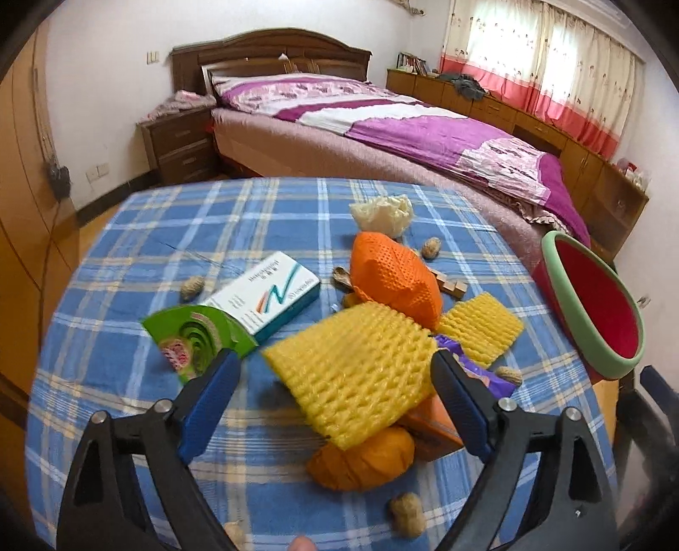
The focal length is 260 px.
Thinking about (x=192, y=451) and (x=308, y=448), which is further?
(x=308, y=448)

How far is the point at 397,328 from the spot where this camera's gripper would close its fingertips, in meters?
0.034

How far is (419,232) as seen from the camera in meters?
0.300

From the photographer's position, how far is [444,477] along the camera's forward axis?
0.123 meters

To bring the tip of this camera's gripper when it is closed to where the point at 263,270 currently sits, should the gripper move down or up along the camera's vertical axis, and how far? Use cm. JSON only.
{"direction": "up", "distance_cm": 4.3}

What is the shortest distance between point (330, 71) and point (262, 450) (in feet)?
9.079

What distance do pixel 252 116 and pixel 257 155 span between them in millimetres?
246

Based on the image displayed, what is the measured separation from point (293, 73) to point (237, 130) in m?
1.073

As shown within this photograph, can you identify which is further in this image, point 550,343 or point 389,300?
point 550,343

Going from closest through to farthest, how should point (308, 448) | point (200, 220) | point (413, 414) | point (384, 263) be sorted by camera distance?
point (413, 414)
point (308, 448)
point (384, 263)
point (200, 220)

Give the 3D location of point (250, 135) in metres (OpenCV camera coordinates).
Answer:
(-0.431, -0.728, 1.113)

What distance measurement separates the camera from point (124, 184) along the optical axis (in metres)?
1.274

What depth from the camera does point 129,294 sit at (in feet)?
0.635

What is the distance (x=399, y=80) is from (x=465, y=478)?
369.4cm

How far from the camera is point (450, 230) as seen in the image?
315mm

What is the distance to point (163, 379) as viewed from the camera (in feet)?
0.489

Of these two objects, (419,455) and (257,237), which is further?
(257,237)

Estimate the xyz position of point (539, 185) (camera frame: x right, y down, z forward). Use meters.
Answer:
(0.607, -0.284, 0.569)

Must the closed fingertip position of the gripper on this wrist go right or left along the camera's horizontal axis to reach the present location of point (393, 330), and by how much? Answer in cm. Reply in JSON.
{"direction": "right", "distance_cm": 3.0}

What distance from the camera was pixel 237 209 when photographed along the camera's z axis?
0.299 m

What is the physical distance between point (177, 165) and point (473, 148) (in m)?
1.593

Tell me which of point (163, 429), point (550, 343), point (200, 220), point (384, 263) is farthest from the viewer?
point (200, 220)

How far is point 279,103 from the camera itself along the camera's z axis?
1197 mm

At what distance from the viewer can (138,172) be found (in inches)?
51.64

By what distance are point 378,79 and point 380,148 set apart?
2747 millimetres

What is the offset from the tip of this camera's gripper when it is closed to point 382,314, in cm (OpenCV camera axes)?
(2.6, -1.5, 1.6)

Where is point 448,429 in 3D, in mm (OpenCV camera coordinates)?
(54, 72, 103)
